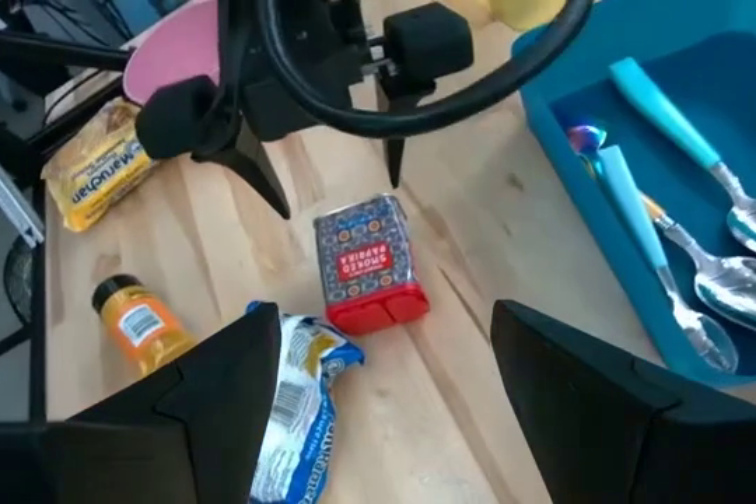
Input: For someone behind the camera facing the same way, is the blue tray at (717, 48) on their right-hand side?
Output: Yes
Input: If you stood in front of the camera facing into its lens, which hand would be on the side of the blue tray at (717, 48): left or right?
Output: Left
